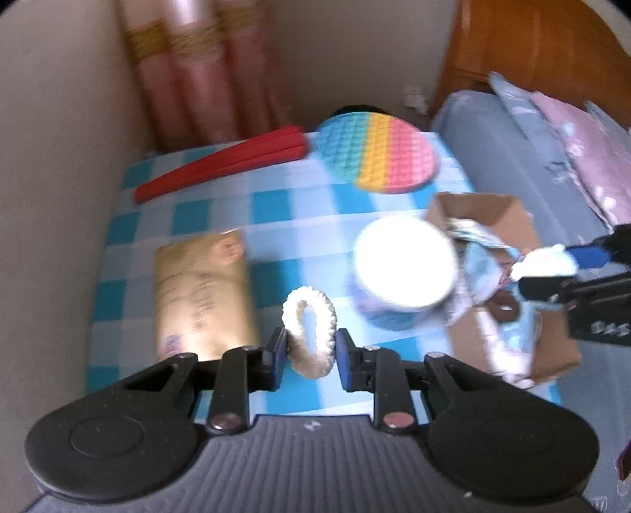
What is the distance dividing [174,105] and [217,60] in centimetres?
15.9

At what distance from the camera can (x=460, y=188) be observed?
0.402 metres

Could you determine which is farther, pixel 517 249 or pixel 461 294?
pixel 517 249

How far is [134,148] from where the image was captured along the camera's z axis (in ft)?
1.418

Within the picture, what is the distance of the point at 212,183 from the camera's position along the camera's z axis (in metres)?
0.390

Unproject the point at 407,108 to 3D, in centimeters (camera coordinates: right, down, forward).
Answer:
(40.9, -66.4, 109.4)

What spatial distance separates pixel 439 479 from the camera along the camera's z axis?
0.039 metres

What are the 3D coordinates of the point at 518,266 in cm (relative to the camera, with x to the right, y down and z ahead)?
(14.2, 0.2, 16.7)

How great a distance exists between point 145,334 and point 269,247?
6.88 inches

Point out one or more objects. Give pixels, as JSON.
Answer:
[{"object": "cream ribbed fabric scrunchie", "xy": [310, 332]}]

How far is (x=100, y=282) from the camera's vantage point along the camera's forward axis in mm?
308

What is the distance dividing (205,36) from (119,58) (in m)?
0.176

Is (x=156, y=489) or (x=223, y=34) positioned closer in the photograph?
(x=156, y=489)

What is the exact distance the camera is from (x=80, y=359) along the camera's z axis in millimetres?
248

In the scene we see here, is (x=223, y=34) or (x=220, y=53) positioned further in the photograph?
(x=223, y=34)

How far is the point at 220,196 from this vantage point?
0.377 meters

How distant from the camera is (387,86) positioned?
1000 millimetres

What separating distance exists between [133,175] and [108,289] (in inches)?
8.15
